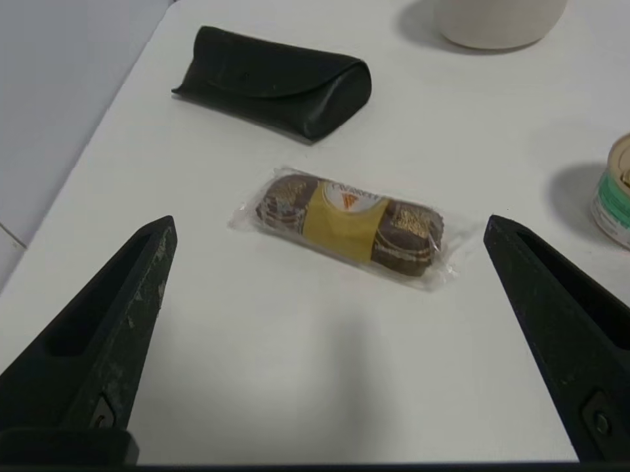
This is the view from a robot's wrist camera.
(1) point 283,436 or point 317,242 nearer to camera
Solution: Closer: point 283,436
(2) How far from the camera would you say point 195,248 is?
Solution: I'd estimate 0.28 metres.
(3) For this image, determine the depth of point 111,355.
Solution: Approximately 0.08 metres.
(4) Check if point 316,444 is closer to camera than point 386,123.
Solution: Yes.
